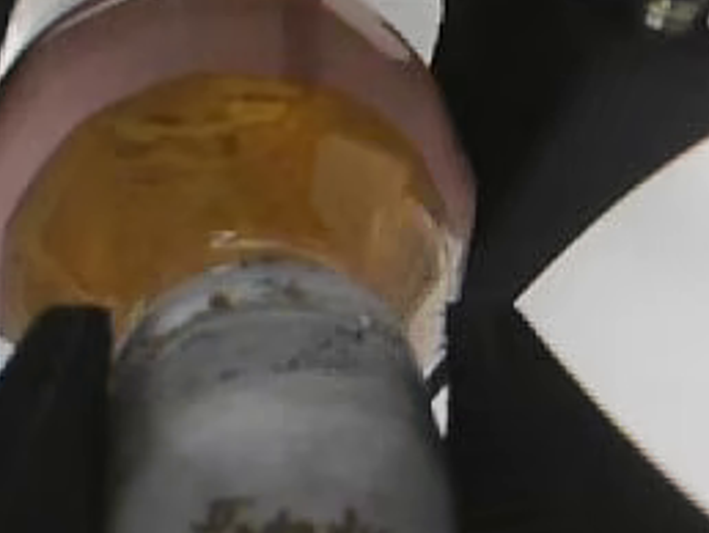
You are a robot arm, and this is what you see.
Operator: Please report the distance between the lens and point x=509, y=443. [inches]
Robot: ~3.8 in
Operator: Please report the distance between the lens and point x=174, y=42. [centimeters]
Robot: ~14.3 cm
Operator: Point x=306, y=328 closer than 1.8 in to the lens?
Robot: no
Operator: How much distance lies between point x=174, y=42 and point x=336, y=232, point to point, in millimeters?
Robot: ~29 mm
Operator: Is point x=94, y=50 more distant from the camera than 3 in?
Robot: yes
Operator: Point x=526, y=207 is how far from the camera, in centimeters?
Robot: ~16.6 cm
